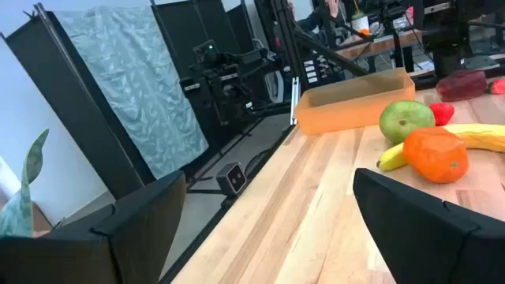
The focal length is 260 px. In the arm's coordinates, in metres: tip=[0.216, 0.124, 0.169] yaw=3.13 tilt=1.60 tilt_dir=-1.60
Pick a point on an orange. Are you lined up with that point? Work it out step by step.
Orange: at (435, 155)
Going straight down, the gripper lands: below the image
Offset right in the image ≈ 0.173 m
Offset up in the image ≈ 0.187 m
Image right, in the arm's axes = (cos(yaw), sin(yaw)) = (cos(3.13), sin(3.13)) = (-1.000, 0.012)
Image up, in the arm's axes = (-sin(yaw), cos(yaw)) = (-0.012, -1.000)
Move = offset right × image right + offset up × image up = 0.173 × (-1.000, 0.012) + 0.187 × (-0.012, -1.000) = (-0.175, -0.185) m
Target = tip + move = (0.216, 0.124) + (-0.175, -0.185) = (0.041, -0.061) m
Length of the move = √((-0.175)² + (-0.185)²) = 0.255 m
Lined up (within 0.02 m)? 0.255 ≥ 0.02, so no
